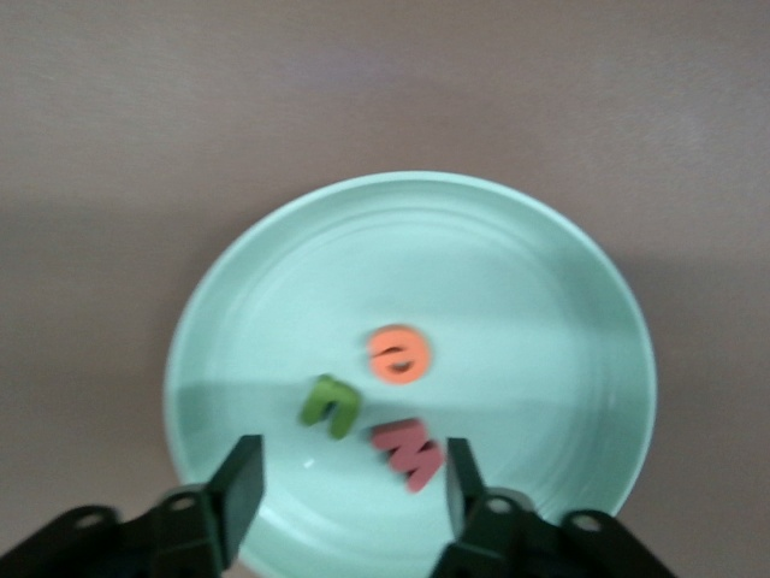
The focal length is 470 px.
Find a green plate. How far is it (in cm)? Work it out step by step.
Location: (542, 373)
Endpoints: (171, 449), (632, 296)
Size in the image = √((632 - 171)² + (449 - 296)²) = 486 px
Physical size ≈ 19.3 cm
Distance from the camera = focal length × physical size / size in the image = 470 × 19.3 / 486 = 18.7 cm
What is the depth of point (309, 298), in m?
0.20
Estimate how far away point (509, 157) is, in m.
0.19
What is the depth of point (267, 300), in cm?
19.4
